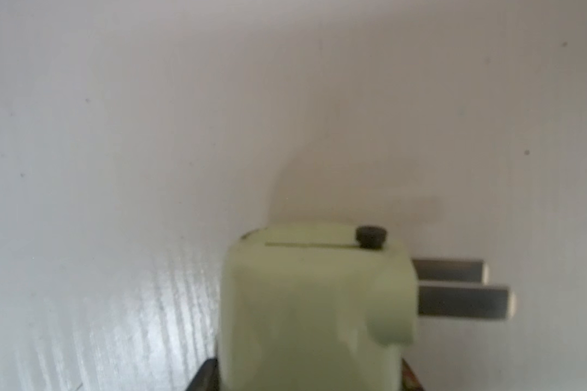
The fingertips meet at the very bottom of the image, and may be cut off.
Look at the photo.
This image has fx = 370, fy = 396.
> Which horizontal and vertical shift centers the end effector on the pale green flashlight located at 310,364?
0.1cm right, then 2.6cm up
